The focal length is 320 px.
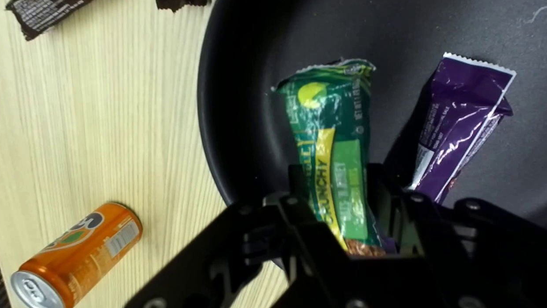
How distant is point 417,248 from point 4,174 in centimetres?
46.8

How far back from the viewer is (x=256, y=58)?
0.745ft

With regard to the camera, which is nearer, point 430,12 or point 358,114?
point 358,114

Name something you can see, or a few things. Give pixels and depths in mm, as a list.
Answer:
- green crunchy bar packet (320,114): 142 mm
- purple packet (464,119): 183 mm

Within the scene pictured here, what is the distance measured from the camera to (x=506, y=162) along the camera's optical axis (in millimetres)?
216

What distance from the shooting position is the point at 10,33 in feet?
0.972

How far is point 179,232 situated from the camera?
1.131 ft

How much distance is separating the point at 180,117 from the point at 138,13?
8.7 cm

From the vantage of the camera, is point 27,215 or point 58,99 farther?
point 27,215

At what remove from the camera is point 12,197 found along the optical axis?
405 millimetres

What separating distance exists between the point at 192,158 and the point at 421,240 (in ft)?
0.781

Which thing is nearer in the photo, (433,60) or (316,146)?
(316,146)

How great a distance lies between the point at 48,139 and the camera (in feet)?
1.122

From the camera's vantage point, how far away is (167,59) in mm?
262

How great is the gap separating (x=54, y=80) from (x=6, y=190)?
194 mm

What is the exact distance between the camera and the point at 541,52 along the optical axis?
18.5cm

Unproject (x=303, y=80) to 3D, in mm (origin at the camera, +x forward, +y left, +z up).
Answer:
(142, -13, 33)

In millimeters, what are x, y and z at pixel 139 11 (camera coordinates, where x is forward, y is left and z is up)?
(251, 105, 112)
